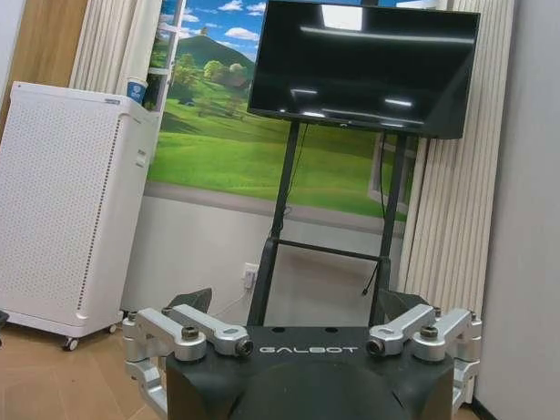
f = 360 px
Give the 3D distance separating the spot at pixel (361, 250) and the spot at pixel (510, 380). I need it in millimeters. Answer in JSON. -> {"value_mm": 777}
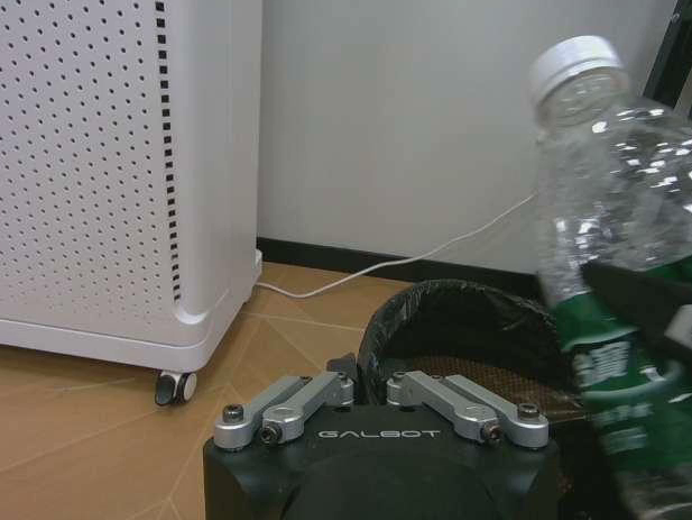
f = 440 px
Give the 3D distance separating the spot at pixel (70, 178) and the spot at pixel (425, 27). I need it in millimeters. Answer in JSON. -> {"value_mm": 666}
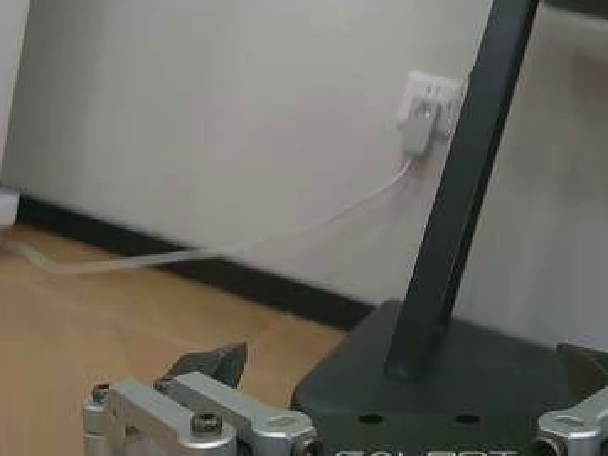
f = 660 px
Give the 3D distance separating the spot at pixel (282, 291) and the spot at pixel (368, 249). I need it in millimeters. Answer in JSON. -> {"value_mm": 164}
